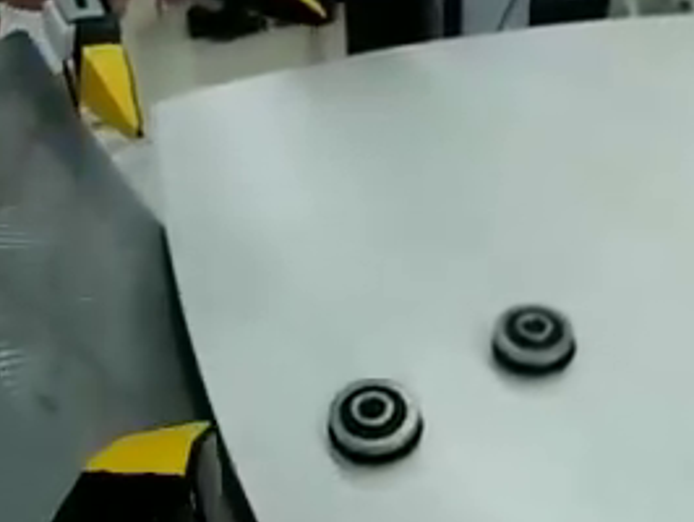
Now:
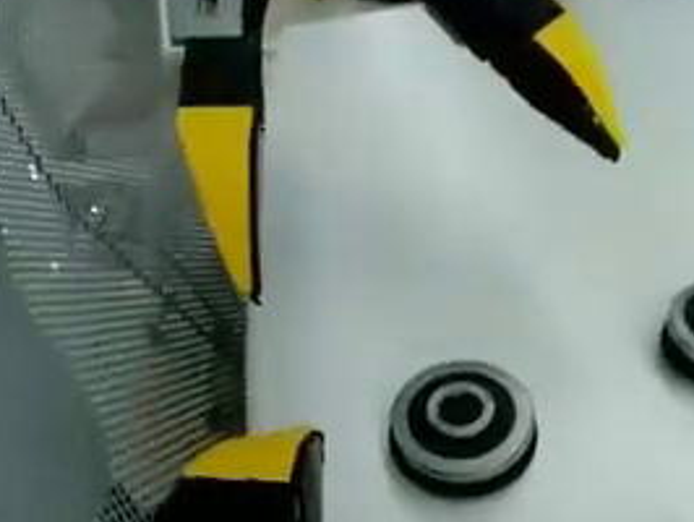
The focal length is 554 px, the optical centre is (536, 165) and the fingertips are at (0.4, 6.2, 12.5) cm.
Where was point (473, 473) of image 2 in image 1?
[386, 447]
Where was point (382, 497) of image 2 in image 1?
[324, 471]
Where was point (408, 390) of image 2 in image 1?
[337, 400]
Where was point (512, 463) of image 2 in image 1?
[409, 438]
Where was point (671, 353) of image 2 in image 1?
[499, 356]
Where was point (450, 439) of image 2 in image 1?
[369, 427]
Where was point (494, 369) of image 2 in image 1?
[386, 381]
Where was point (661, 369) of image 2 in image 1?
[494, 367]
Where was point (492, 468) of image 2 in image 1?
[397, 442]
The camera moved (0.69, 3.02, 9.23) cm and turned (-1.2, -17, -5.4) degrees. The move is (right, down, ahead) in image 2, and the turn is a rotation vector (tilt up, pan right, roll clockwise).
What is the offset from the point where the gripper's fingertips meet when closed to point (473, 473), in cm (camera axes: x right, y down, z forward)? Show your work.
Match in image 1: (386, 447)
Lens distortion: too large to triangulate
Depth by eye ≈ 13.1 cm
Right of the camera ≈ -1.7 cm
Down from the camera ≈ 8.2 cm
Offset = (right, down, depth) - fingertips = (-1.7, 8.2, 13.1) - (0.4, 6.2, 12.5) = (-2.1, 2.0, 0.6) cm
If I closed now, would that point be between the fingertips? no
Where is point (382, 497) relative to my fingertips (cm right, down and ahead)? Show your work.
Match in image 1: (324, 471)
Lens distortion: too large to triangulate
Depth by eye ≈ 13.7 cm
Right of the camera ≈ -4.5 cm
Down from the camera ≈ 9.7 cm
Offset = (right, down, depth) - fingertips = (-4.5, 9.7, 13.7) - (0.4, 6.2, 12.5) = (-4.9, 3.5, 1.2) cm
If I closed now, would that point be between the fingertips? no
